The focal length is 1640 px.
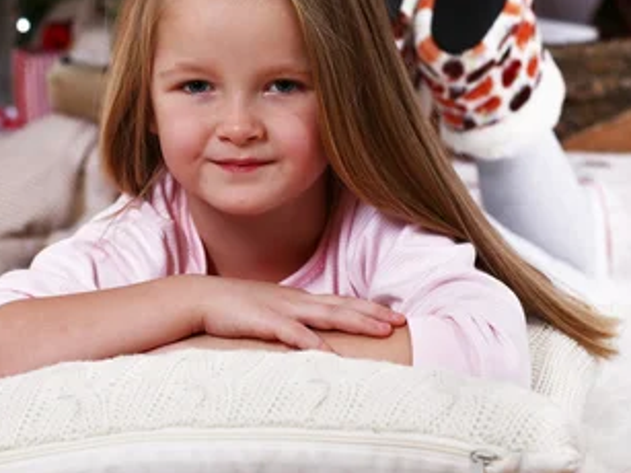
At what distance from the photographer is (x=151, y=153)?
4.67 ft

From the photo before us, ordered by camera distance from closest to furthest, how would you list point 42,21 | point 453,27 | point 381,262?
1. point 381,262
2. point 453,27
3. point 42,21

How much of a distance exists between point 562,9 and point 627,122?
0.98m

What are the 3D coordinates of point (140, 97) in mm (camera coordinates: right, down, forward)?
(-145, -115, 1355)

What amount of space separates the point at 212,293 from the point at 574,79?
1.08m

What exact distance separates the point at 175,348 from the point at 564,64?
43.5 inches

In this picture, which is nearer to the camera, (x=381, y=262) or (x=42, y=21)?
(x=381, y=262)

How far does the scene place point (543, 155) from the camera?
1.80 metres

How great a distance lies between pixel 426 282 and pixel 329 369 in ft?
0.61

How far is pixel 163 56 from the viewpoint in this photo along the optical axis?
129 centimetres

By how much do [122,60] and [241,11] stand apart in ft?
0.45

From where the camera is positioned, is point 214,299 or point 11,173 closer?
point 214,299

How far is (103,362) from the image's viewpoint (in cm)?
117

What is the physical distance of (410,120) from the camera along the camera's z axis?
1334 mm

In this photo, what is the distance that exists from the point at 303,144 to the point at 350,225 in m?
0.14

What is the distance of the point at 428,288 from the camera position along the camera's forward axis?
128cm

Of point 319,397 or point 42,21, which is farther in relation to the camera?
point 42,21

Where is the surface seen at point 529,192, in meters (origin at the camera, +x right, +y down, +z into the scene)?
(0.24, -0.05, 1.81)

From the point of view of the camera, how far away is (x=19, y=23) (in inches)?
98.5

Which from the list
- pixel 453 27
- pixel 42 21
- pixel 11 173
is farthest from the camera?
pixel 42 21

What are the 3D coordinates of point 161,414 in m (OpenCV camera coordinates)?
(-0.10, 0.12, 1.11)

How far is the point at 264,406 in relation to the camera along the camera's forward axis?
3.60 feet

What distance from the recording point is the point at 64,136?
7.05 ft
